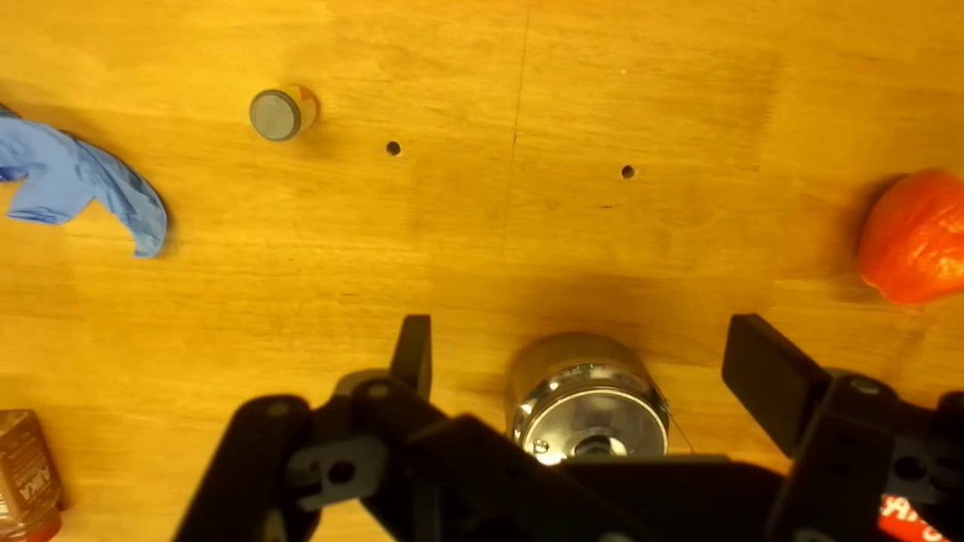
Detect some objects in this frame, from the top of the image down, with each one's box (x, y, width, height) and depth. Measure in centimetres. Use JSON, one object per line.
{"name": "blue glove", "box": [0, 105, 167, 152], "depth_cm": 37.7}
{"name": "red plastic-wrapped object", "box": [859, 169, 105, 135], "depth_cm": 34.4}
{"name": "shiny metal canister", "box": [505, 333, 164, 131], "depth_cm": 35.3}

